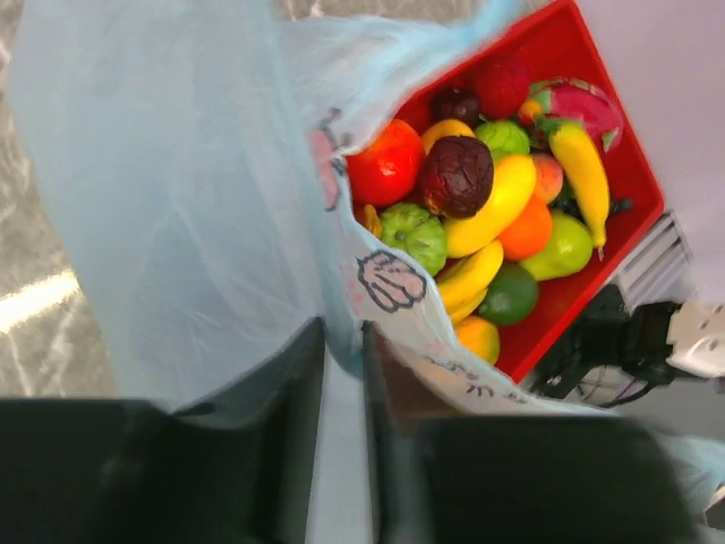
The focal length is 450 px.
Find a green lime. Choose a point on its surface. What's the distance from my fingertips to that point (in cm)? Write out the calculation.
Where the fingertips would meet: at (343, 327), depth: about 14.9 cm
Green lime: at (512, 295), depth: about 45.2 cm
Ahead = object depth - fingertip depth = 45.2 - 14.9 = 30.3 cm
Right of the fingertips: about 16.1 cm
Down from the fingertips: about 0.3 cm
Straight-line distance = sqrt(ahead^2 + right^2 + down^2) = sqrt(30.3^2 + 16.1^2 + 0.3^2) = 34.3 cm
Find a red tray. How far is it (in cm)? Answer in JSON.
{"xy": [552, 40], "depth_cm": 52.2}
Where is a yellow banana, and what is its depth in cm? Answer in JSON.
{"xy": [572, 146], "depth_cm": 44.2}
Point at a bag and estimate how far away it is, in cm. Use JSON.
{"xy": [150, 197], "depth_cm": 34.9}
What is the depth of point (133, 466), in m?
0.032
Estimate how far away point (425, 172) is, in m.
0.370
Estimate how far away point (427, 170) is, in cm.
36.9
